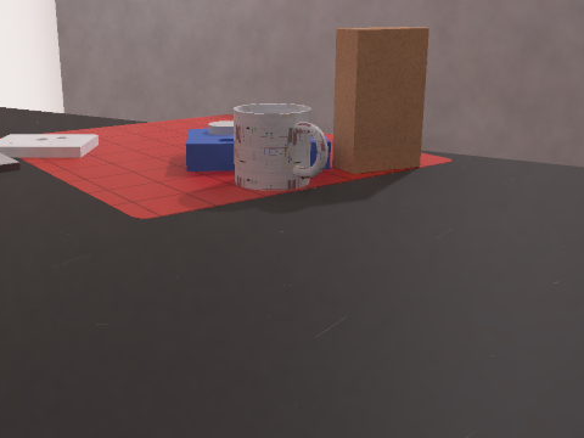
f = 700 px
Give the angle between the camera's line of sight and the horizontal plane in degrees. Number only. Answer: 17
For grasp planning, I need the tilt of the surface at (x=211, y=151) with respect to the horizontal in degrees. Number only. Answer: 90
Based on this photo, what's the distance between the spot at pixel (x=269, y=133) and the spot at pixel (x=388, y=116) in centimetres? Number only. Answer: 15.2
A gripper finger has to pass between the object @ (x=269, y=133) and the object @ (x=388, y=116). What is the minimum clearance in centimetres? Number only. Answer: 5.1
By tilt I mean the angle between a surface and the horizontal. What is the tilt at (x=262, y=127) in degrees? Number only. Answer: 90
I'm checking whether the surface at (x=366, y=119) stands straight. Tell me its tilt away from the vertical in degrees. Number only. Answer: 0
